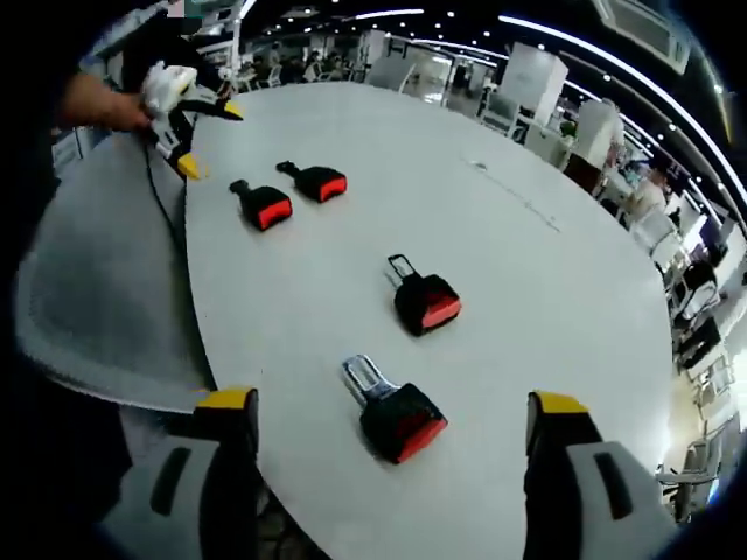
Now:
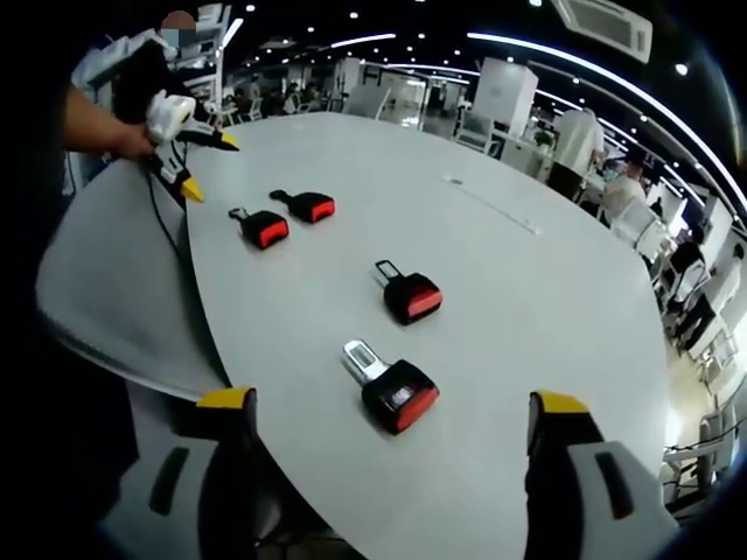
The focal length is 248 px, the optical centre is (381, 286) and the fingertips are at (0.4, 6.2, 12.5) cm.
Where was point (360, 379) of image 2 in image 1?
[361, 401]
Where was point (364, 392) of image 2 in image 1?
[364, 417]
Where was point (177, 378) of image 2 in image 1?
[164, 394]
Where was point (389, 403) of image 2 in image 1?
[391, 430]
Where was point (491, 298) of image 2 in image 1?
[512, 301]
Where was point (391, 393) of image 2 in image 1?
[394, 420]
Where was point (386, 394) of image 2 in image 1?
[389, 420]
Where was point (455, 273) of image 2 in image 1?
[473, 273]
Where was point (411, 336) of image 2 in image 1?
[423, 349]
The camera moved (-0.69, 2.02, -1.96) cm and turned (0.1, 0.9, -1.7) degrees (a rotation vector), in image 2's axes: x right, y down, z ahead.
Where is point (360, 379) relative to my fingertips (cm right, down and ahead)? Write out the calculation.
Match in image 1: (361, 401)
Lens distortion: too large to triangulate
Depth ≈ 20.5 cm
Right of the camera ≈ -1.8 cm
Down from the camera ≈ 8.2 cm
Offset = (right, down, depth) - fingertips = (-1.8, 8.2, 20.5) - (0.4, 6.2, 12.5) = (-2.2, 2.0, 8.0) cm
Is that point where the fingertips would close? no
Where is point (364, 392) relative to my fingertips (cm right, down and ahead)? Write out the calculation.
Match in image 1: (364, 417)
Lens distortion: too large to triangulate
Depth ≈ 18.1 cm
Right of the camera ≈ -1.3 cm
Down from the camera ≈ 8.3 cm
Offset = (right, down, depth) - fingertips = (-1.3, 8.3, 18.1) - (0.4, 6.2, 12.5) = (-1.7, 2.1, 5.6) cm
Is that point where the fingertips would close? no
